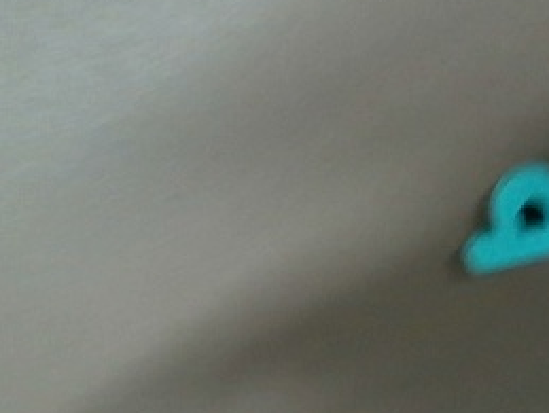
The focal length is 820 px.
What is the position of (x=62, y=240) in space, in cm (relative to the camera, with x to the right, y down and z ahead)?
(-5.8, 1.0, 24.0)

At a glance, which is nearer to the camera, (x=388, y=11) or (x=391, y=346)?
(x=388, y=11)

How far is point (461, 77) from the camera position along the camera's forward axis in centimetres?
22.7

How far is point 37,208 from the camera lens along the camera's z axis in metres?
0.238

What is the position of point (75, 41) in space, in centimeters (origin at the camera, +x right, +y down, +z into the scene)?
(-5.2, -4.4, 22.8)

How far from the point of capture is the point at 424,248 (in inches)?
9.33

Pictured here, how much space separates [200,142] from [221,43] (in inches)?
1.10

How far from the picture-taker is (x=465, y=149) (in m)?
0.231

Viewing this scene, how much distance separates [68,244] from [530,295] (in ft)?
0.441

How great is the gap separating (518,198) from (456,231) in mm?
21

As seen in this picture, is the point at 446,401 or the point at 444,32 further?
the point at 446,401

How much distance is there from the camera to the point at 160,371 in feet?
0.810

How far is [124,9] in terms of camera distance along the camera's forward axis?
0.226m

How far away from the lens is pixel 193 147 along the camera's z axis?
0.233 meters

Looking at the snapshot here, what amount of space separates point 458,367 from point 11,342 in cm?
13.0

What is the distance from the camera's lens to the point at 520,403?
246 mm

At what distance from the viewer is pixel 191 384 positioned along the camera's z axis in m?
0.247

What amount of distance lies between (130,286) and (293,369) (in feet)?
0.174

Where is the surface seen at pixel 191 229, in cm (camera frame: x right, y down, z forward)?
(-2.3, 0.7, 23.8)

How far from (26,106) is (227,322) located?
81 millimetres
